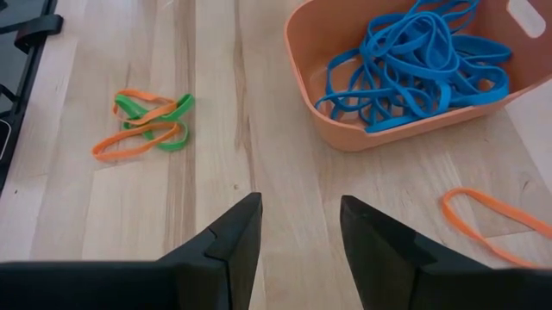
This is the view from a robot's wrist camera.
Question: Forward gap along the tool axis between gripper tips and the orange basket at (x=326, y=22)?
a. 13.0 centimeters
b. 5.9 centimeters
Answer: a

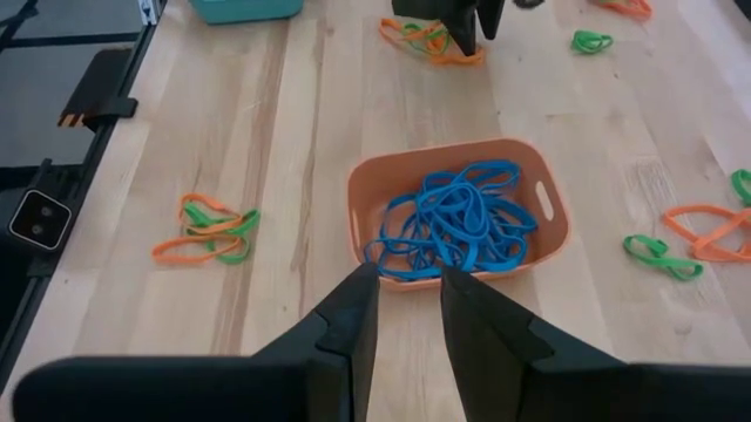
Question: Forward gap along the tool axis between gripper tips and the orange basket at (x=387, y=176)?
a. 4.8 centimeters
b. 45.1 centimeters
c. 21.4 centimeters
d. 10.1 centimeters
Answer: c

